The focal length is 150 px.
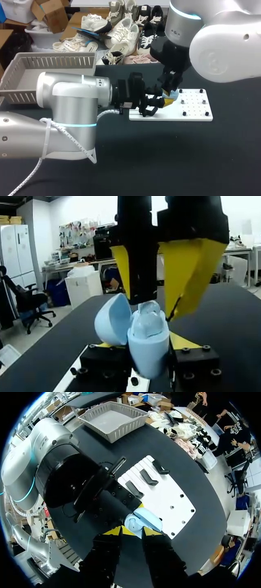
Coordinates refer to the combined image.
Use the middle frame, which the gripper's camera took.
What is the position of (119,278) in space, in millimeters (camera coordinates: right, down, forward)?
(-202, -284, 2812)

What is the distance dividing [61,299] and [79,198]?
7.637 ft

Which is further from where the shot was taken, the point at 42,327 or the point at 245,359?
the point at 42,327

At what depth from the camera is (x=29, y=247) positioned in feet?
9.54

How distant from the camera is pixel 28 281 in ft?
9.49

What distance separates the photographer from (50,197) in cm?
315.1

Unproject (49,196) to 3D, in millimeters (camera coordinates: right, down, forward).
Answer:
(-2299, -2451, 3118)

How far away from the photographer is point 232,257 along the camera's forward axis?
2.32m

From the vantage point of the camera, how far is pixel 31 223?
281.4cm

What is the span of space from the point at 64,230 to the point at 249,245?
3943 mm

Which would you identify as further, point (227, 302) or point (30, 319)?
point (30, 319)

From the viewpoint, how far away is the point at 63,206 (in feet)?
10.38

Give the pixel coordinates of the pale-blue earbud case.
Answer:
(148,342)

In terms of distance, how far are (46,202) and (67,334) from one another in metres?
4.17

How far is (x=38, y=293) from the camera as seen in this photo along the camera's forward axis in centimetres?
249.1

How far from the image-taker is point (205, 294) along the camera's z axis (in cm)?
53.4

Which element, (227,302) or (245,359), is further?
(227,302)

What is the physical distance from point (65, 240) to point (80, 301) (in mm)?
1913
